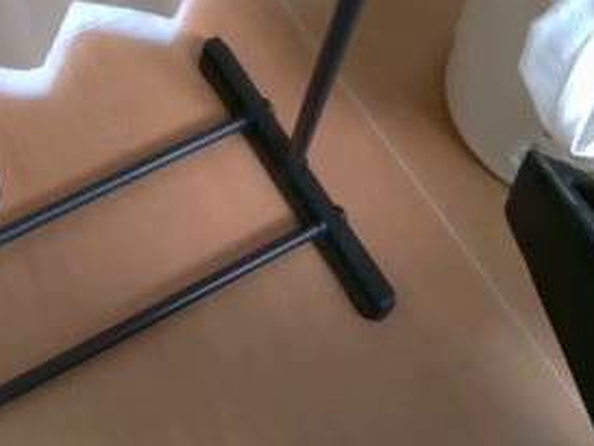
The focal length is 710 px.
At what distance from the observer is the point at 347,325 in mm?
823

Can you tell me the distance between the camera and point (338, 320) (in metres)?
0.824

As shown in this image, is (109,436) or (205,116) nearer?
(109,436)

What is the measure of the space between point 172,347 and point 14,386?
0.172 metres

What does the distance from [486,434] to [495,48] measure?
408 mm

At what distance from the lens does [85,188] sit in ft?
2.695

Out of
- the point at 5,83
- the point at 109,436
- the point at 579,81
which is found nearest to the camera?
the point at 579,81

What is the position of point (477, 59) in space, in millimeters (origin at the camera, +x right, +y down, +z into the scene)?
(197, -183, 831)

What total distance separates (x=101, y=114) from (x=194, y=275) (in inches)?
9.66

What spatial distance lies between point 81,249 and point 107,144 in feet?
0.467

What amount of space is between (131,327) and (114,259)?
0.091 m

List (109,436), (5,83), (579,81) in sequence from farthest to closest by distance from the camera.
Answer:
(5,83) > (109,436) > (579,81)

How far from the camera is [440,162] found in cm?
92.8

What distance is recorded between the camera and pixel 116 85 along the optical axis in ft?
2.965

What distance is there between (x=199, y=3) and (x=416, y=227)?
1.383 ft

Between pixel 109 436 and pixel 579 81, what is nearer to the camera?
pixel 579 81

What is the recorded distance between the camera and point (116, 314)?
0.783m

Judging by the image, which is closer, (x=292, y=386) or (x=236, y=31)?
(x=292, y=386)

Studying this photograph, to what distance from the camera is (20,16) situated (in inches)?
29.95

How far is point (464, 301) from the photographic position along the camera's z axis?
2.812 ft

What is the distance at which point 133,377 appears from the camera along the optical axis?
0.761 metres

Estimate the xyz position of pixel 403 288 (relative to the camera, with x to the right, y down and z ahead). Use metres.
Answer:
(0.119, 0.074, 0.853)

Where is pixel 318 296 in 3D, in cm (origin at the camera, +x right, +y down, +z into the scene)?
(2.2, 8.3, 83.1)
